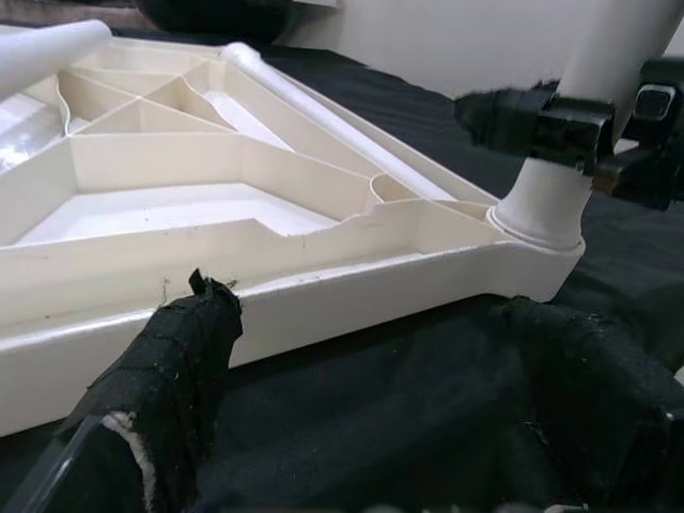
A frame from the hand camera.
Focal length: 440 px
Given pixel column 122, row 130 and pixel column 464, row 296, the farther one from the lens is pixel column 122, row 130.
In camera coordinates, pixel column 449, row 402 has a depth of 19.2 cm.
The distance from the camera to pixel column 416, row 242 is 26.4 cm.
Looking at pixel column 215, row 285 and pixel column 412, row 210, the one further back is pixel column 412, row 210.
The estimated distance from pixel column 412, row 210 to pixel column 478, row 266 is 5.0 cm.
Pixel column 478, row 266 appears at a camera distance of 23.2 cm.
